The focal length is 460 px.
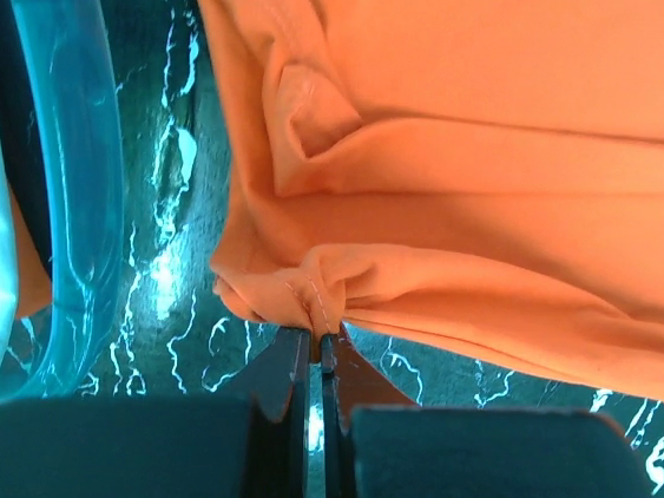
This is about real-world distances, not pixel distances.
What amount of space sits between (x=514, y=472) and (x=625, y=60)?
262 mm

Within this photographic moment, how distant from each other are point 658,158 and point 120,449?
0.289 metres

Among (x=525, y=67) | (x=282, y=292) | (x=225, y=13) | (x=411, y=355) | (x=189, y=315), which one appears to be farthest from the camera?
(x=411, y=355)

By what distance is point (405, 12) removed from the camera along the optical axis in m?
0.212

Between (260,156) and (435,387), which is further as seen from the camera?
(435,387)

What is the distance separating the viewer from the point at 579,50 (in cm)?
22.6

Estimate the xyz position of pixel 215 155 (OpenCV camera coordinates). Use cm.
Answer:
(-5.9, -4.7, 23.2)

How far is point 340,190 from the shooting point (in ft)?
0.767

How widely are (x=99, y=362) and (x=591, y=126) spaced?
306mm

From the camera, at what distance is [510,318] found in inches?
9.52

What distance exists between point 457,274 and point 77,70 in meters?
0.174

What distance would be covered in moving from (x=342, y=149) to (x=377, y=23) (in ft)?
0.200

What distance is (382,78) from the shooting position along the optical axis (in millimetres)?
222

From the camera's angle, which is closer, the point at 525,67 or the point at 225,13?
the point at 225,13

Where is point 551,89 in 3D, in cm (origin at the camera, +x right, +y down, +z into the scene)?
(10.9, -8.0, 23.1)

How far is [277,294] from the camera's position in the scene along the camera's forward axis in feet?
0.448

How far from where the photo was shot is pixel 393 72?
22.1 cm

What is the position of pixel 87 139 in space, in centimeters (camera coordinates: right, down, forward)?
(-8.2, -3.7, 15.4)

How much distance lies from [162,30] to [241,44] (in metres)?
0.040

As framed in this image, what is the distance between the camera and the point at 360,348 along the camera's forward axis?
0.109m

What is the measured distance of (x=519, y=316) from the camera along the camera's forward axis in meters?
0.245

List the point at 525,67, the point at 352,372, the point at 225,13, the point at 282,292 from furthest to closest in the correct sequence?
the point at 525,67 → the point at 225,13 → the point at 282,292 → the point at 352,372

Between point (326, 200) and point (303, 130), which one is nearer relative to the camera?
point (303, 130)
